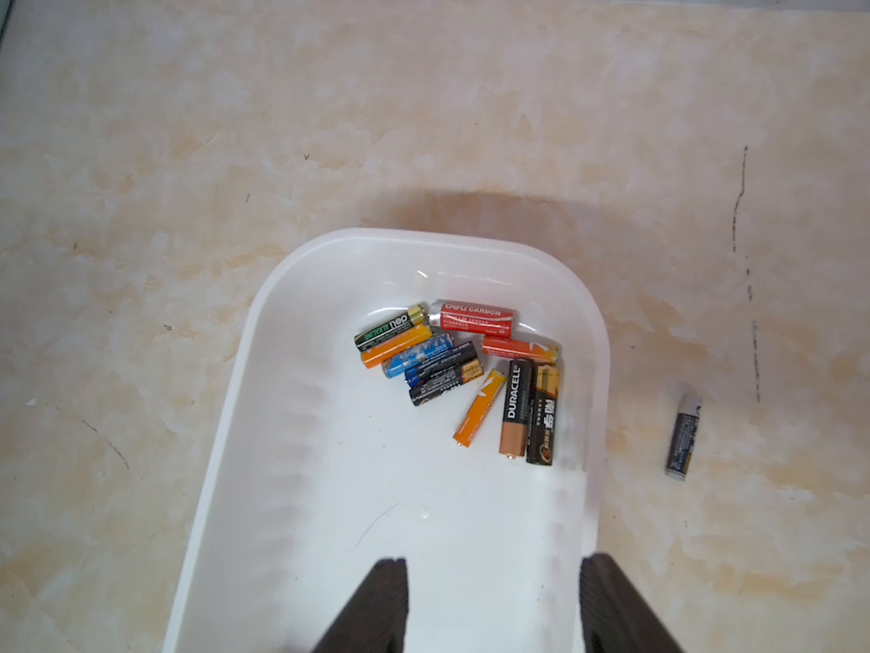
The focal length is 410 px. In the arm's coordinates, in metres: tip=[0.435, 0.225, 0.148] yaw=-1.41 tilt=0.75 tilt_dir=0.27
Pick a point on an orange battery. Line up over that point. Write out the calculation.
Orange battery: at (494, 382)
Going straight down, the gripper lands at: (513, 531)
Offset right in the image: about -0.010 m
Offset up in the image: about 0.075 m
Image right, in the arm's axes = (cos(yaw), sin(yaw)) = (cos(-1.41), sin(-1.41)) = (0.160, -0.987)
Image up, in the arm's axes = (-sin(yaw), cos(yaw)) = (0.987, 0.160)
Move = offset right * image right + offset up * image up = -0.010 * (0.160, -0.987) + 0.075 * (0.987, 0.160) = (0.072, 0.022) m
New position = tip + move = (0.435, 0.225) + (0.072, 0.022) = (0.507, 0.247) m
Length of the move = sqrt(0.072^2 + 0.022^2) = 0.075 m
Lined up to begin with (within 0.02 m)? 0.075 >= 0.02, so no
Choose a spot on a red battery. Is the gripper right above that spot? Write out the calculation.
Red battery: at (450, 314)
Going straight down, the gripper lands at: (513, 531)
Offset right in the image: about -0.036 m
Offset up in the image: about 0.110 m
Image right, in the arm's axes = (cos(yaw), sin(yaw)) = (cos(-1.41), sin(-1.41)) = (0.160, -0.987)
Image up, in the arm's axes = (-sin(yaw), cos(yaw)) = (0.987, 0.160)
Move = offset right * image right + offset up * image up = -0.036 * (0.160, -0.987) + 0.110 * (0.987, 0.160) = (0.103, 0.053) m
New position = tip + move = (0.435, 0.225) + (0.103, 0.053) = (0.538, 0.278) m
Length of the move = sqrt(0.103^2 + 0.053^2) = 0.116 m
Lined up (within 0.02 m)? 0.116 >= 0.02, so no
